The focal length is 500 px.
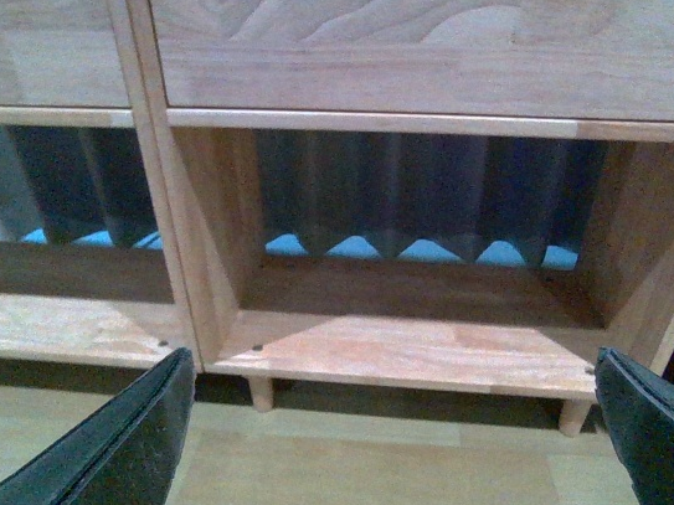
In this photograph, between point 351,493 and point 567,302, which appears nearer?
point 351,493

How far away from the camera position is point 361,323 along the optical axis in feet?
2.468

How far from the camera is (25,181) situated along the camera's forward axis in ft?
2.975

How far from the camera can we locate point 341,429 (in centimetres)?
73.1

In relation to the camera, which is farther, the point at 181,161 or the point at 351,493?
the point at 351,493

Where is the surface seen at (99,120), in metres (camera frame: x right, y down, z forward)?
(-0.220, -0.122, 0.463)

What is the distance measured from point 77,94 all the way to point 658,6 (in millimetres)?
489

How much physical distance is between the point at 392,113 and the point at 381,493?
1.594 ft

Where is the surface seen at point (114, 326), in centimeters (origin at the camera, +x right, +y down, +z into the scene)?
(-33.4, 11.2, 74.9)

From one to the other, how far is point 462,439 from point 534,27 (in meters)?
0.558

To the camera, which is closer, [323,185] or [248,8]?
[248,8]

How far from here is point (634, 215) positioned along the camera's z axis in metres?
0.615

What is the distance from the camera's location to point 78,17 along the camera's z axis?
1.360 ft

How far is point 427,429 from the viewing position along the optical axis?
726 mm

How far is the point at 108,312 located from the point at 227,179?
12.58 inches

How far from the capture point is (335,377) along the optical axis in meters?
0.660

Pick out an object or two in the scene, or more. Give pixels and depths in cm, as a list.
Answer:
- dark pleated curtain (413, 194): 84.1 cm

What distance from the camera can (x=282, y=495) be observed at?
2.109 ft
